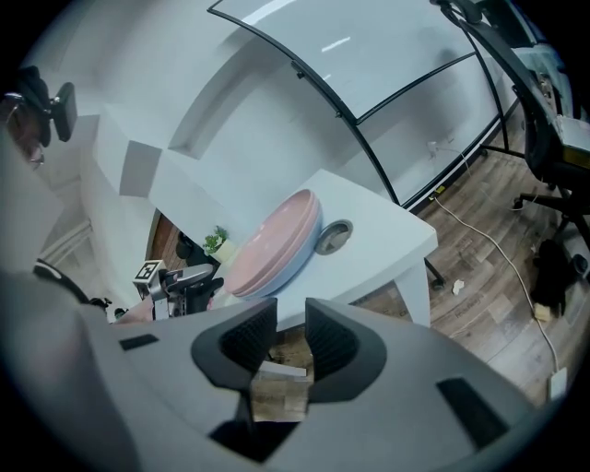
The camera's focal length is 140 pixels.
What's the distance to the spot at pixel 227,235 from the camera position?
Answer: Depth: 81.1 cm.
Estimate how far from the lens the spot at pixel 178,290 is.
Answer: 22.4 cm.
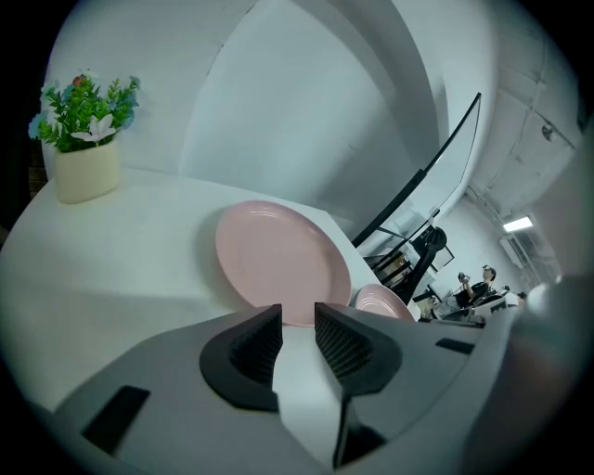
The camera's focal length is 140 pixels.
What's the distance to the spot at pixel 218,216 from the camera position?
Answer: Depth: 23.1 cm.
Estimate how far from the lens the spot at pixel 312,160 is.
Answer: 56.4 cm.
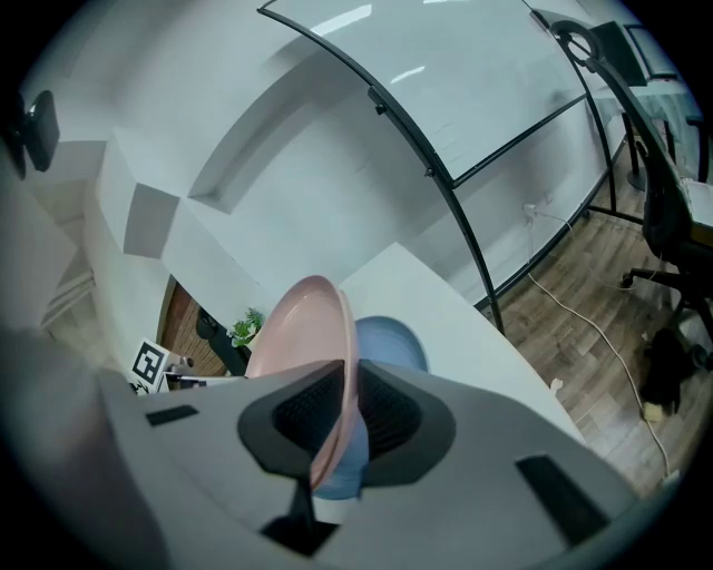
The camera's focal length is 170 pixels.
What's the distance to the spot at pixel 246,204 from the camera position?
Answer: Depth: 66.9 cm.
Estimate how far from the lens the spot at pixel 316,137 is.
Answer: 55.9 cm.
